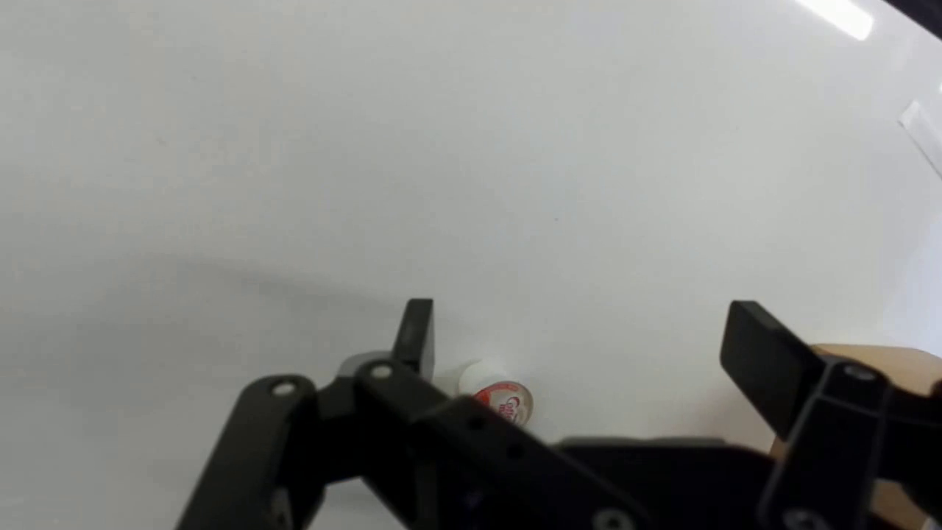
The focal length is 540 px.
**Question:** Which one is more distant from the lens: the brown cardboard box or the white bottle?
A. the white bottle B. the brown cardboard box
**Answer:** B. the brown cardboard box

